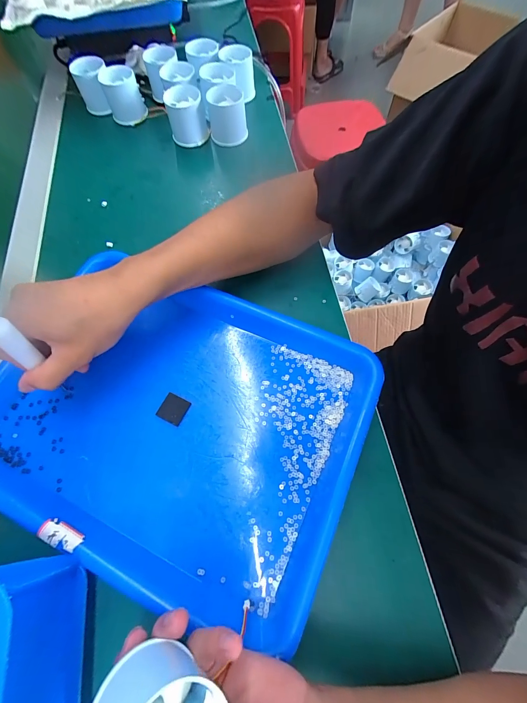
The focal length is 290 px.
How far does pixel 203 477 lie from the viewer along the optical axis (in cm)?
25.6

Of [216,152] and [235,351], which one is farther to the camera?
[216,152]

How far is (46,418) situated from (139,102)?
0.487 metres

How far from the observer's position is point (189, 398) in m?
0.284

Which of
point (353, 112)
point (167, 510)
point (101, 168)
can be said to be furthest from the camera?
point (353, 112)

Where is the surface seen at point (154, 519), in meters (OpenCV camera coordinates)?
(-0.092, 0.142, 0.244)

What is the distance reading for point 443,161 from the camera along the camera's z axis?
0.640ft

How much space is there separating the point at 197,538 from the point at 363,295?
0.727 metres

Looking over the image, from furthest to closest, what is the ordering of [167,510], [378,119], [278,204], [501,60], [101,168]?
[378,119] → [101,168] → [278,204] → [167,510] → [501,60]

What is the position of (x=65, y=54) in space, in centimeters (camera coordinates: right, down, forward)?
(-35.0, -52.6, 51.3)

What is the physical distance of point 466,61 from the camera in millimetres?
1122

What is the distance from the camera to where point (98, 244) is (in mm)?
360

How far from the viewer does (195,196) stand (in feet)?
1.299

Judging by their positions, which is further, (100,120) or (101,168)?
(100,120)

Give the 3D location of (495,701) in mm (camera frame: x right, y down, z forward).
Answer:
(142, 214, 177)

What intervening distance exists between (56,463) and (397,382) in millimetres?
425

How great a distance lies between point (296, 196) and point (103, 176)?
0.305 metres

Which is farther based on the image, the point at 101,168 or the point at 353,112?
the point at 353,112

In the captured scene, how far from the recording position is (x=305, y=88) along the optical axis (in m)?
1.547

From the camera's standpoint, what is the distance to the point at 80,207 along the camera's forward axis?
0.393m

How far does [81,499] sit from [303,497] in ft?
0.624

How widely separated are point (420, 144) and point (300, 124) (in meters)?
0.802

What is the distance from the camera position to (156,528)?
0.791 feet
